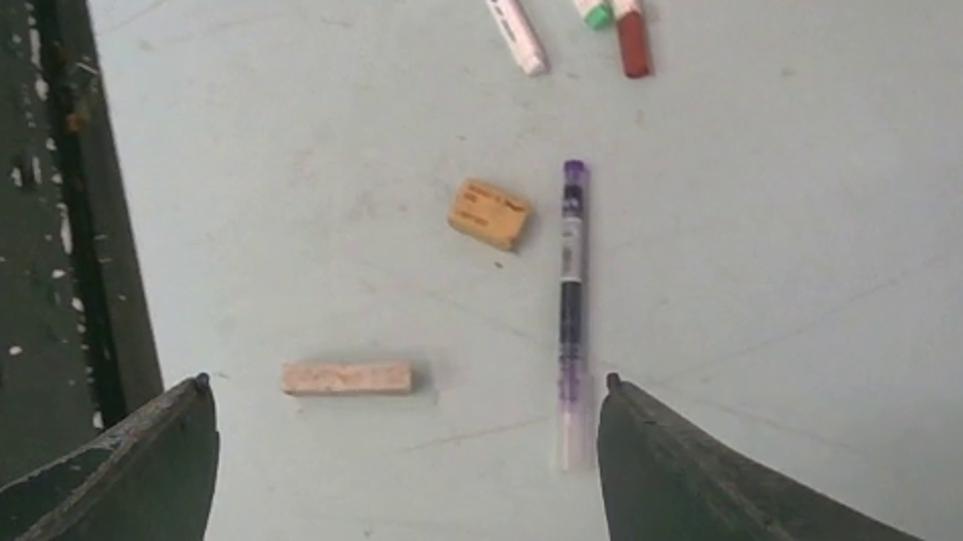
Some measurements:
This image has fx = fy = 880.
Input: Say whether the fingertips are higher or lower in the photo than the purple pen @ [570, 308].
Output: Lower.
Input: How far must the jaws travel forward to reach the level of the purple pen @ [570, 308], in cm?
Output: About 15.7 centimetres.
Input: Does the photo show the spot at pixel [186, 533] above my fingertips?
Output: No.
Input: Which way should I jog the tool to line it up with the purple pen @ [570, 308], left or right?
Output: Right.
